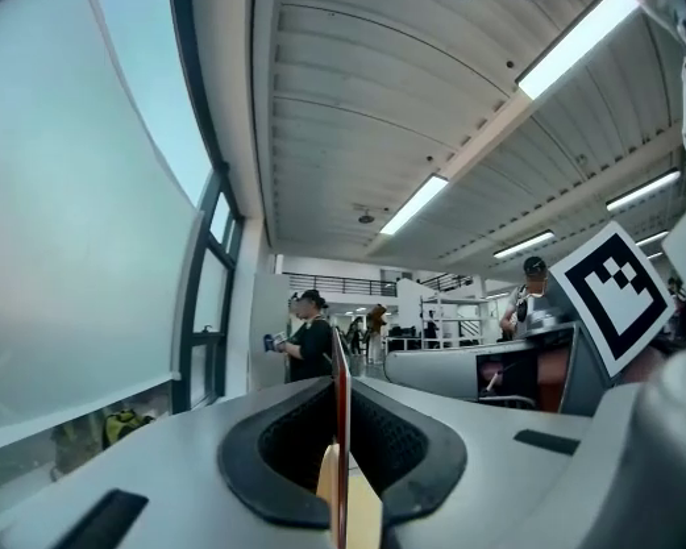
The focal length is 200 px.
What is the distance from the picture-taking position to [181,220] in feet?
3.558

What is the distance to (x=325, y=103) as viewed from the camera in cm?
133.3

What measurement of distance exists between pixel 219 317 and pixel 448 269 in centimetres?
445.4

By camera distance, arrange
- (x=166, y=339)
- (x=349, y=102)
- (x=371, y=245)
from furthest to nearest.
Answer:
1. (x=371, y=245)
2. (x=349, y=102)
3. (x=166, y=339)

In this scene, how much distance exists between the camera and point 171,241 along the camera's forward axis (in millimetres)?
1009

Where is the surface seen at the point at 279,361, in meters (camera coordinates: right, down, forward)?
(-0.710, 0.981, 2.070)

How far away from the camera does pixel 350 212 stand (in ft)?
9.422

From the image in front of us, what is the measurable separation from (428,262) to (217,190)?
13.888 ft

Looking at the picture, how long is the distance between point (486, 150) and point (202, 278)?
272.8 cm

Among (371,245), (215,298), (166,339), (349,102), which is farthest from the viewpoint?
(371,245)

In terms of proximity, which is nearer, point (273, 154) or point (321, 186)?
point (273, 154)

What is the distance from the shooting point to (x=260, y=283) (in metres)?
2.264

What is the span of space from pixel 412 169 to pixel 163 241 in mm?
2326

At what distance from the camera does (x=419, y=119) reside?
1.426 metres

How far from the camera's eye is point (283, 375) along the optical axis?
2.032 meters

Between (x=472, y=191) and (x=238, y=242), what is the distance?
3049mm

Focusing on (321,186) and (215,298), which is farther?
(321,186)

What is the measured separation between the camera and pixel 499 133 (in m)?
1.230

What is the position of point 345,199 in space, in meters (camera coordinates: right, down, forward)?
(0.038, -1.007, 2.583)

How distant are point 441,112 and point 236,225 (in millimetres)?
2521

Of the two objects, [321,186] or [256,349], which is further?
[321,186]

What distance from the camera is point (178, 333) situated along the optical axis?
107.1 centimetres

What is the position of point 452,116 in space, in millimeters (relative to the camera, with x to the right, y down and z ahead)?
(943, -1362, 1349)
